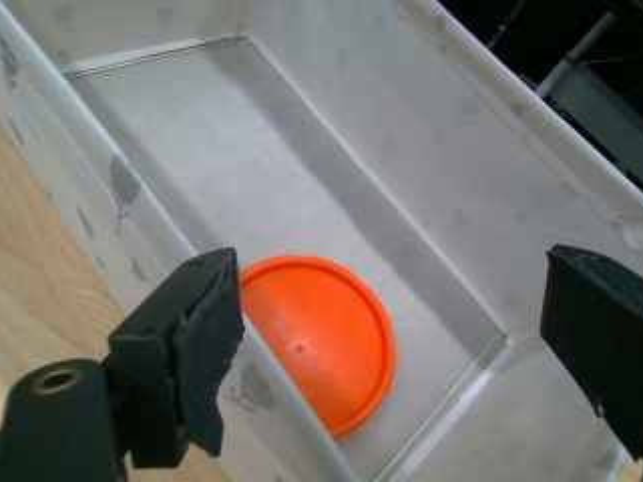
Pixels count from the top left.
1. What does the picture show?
A round orange object lies inside a pale fabric box with grey leaf-like prints, with black gripper fingers at the edges of the view.
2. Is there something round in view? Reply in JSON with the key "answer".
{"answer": "yes"}
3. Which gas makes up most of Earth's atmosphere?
Nitrogen
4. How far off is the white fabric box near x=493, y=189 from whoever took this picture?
Approximately 368 mm
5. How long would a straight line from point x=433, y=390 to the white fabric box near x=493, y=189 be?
Approximately 181 mm
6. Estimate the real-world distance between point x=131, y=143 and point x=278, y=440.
Approximately 331 mm
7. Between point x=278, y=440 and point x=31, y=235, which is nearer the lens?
Point x=278, y=440
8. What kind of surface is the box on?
It is on a light wood-look surface.
